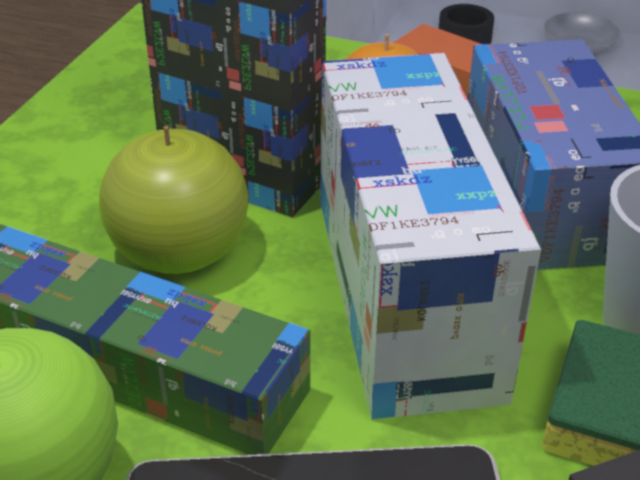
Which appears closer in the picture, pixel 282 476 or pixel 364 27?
pixel 282 476

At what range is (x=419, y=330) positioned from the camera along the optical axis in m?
0.418

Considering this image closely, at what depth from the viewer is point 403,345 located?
0.422m

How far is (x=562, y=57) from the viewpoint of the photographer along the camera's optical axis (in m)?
0.575

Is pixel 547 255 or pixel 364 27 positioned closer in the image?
pixel 547 255

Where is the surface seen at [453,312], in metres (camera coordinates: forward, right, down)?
(0.414, 0.056, 0.030)

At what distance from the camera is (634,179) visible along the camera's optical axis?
0.476 m

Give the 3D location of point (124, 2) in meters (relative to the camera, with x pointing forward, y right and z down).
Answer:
(2.648, -0.524, -0.637)

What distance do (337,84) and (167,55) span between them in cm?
10.4

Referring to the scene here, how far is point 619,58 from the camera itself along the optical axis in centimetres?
184.8

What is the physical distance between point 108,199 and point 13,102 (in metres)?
1.878

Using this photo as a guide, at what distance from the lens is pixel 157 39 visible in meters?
0.537

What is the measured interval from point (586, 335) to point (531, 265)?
76mm

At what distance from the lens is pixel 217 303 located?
45.1 cm

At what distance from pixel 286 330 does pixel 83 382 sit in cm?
9.5

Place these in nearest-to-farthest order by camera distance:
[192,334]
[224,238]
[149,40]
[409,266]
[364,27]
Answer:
[409,266], [192,334], [224,238], [149,40], [364,27]

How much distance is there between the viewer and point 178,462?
42.1 cm
